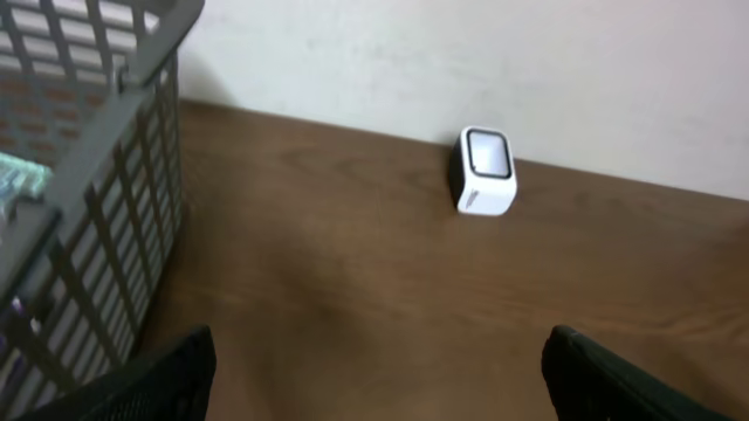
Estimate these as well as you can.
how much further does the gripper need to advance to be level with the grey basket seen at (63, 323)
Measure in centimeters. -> 8.1 cm
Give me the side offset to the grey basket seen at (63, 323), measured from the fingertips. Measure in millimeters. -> left 166 mm
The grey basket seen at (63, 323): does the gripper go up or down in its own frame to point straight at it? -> down
